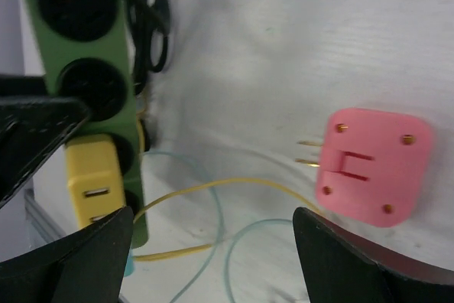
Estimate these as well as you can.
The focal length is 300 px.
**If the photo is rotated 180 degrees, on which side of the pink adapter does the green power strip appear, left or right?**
right

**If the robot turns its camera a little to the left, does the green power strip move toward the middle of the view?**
yes

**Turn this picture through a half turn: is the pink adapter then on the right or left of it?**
left

